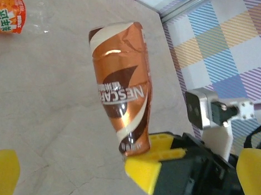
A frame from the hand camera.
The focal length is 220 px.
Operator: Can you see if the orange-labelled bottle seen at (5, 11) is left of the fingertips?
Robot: Yes.
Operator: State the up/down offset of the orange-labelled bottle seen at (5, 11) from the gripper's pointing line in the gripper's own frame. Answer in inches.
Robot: 1 inch up relative to the gripper axis.
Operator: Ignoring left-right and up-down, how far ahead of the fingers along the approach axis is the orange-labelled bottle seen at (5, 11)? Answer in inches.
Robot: It's 9 inches.
